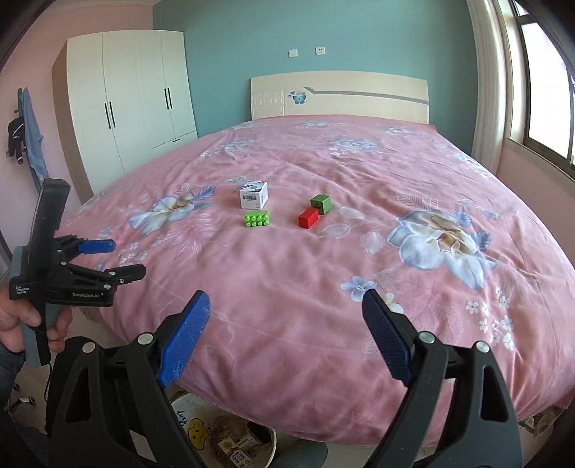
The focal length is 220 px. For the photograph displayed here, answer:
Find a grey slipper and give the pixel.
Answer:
[302, 455]

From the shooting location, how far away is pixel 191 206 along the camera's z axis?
499 millimetres

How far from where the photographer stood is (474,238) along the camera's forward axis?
0.312 meters

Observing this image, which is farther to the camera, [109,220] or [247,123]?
[247,123]

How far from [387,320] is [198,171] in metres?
0.793

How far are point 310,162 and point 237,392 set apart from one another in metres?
0.655

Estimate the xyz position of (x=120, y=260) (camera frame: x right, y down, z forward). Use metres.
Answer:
(-0.322, 0.048, 0.341)

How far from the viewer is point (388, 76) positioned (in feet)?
4.800

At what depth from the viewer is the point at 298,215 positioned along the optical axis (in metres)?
0.432

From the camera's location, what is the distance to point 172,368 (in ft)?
0.212

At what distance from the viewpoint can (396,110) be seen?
5.329 ft

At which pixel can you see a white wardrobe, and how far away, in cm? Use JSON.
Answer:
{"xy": [130, 98], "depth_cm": 143.1}

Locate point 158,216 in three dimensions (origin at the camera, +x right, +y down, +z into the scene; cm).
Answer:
(-30.7, -4.7, 47.1)

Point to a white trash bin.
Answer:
(230,435)

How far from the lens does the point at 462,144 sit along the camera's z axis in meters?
1.530

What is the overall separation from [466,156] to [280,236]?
1.105m

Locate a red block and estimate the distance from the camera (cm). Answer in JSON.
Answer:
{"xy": [307, 218], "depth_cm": 38.8}

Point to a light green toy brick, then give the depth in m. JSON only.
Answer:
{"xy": [256, 218], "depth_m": 0.398}

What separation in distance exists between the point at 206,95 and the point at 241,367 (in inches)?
112.30

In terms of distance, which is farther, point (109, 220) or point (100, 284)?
point (109, 220)

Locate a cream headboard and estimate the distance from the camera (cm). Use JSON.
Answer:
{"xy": [339, 96], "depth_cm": 173.5}

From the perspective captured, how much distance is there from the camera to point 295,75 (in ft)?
5.719

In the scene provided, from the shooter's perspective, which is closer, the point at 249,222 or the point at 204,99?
the point at 249,222
